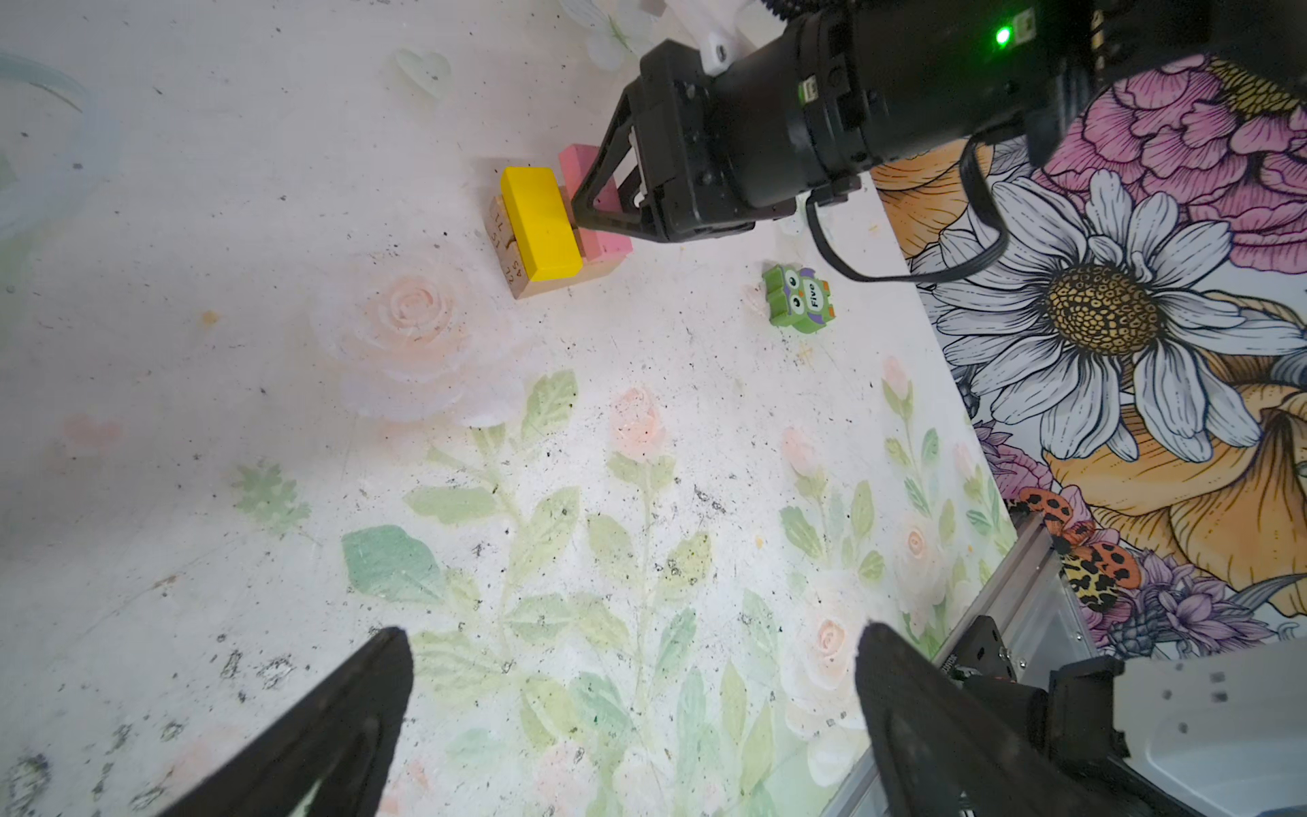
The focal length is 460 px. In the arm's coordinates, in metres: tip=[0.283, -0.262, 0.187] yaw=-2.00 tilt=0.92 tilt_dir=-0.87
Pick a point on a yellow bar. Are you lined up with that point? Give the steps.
Yellow bar: at (542, 223)
Going straight down, the gripper lands at: (467, 604)
Gap right in the image ≈ 0.011 m
Gap up in the image ≈ 0.191 m
Image right, in the arm's axes = (cos(yaw), sin(yaw)) = (cos(-2.00), sin(-2.00)) = (-0.416, -0.909)
Image up, in the arm's axes = (-sin(yaw), cos(yaw)) = (0.909, -0.416)
Move = gap right × image right + gap up × image up = 0.011 × (-0.416, -0.909) + 0.191 × (0.909, -0.416) = (0.169, -0.089) m
Goal = tip + move = (0.283, -0.262) + (0.169, -0.089) = (0.452, -0.351) m
Length of the move = √(0.169² + (-0.089)²) = 0.191 m
Lined up (within 0.02 m)? 0.191 ≥ 0.02, so no
